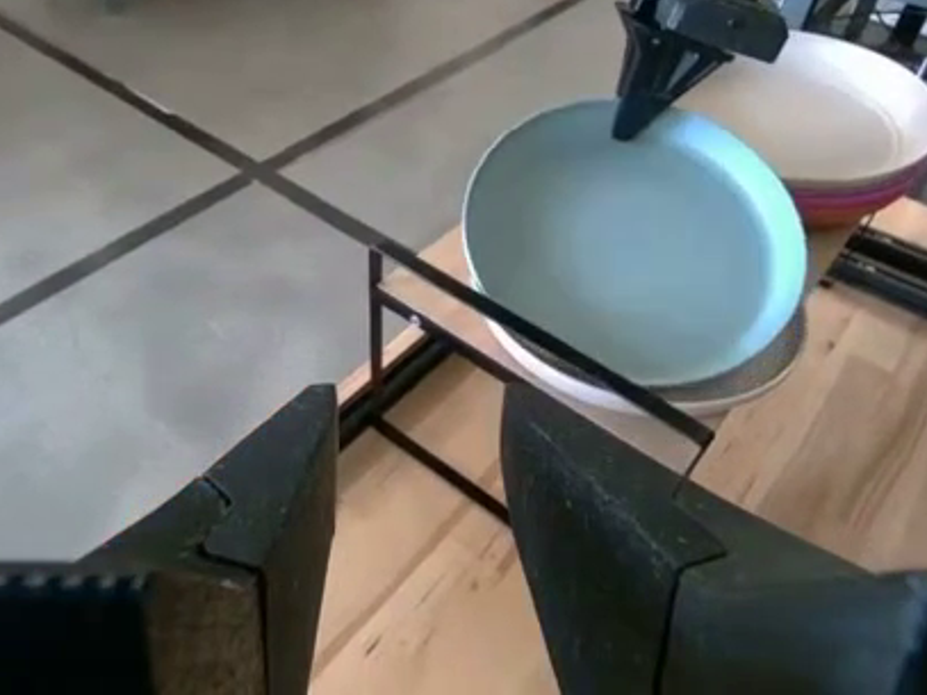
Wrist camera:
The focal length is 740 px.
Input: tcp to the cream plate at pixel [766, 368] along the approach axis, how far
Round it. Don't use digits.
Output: Twenty-five centimetres
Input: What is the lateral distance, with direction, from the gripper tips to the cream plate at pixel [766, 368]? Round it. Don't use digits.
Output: Right: twenty centimetres
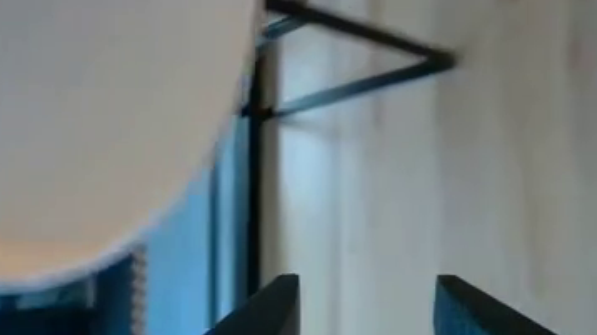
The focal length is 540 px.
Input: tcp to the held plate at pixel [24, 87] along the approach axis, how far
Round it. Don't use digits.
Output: Ten centimetres
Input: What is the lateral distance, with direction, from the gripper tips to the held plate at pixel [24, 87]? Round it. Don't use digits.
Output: Left: twelve centimetres
